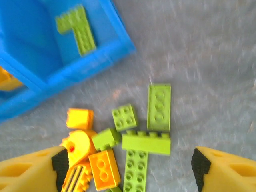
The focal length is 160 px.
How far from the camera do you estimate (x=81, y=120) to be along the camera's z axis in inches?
9.99

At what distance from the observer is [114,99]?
259mm

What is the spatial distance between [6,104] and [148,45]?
0.824 ft

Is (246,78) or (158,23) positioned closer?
(246,78)

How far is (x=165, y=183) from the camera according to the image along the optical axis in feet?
0.706

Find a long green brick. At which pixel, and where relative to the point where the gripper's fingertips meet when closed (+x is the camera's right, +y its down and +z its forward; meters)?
[146,143], offset (0.021, 0.027, 0.108)

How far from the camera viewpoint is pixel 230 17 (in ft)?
0.741

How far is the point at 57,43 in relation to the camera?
309mm

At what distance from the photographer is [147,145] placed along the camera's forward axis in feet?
0.658

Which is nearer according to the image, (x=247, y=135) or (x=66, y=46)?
(x=247, y=135)

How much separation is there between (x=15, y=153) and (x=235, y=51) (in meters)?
0.420

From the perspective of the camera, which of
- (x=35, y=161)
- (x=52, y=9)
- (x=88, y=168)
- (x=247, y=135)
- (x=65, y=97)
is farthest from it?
(x=52, y=9)

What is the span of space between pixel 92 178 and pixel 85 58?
0.186 m

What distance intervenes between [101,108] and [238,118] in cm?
19.9

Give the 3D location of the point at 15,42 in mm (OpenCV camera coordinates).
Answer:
(-155, -71, 210)

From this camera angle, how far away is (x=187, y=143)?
0.707ft

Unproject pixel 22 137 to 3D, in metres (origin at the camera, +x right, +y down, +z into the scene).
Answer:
(-0.210, 0.084, 0.304)

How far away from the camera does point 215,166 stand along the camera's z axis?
70mm
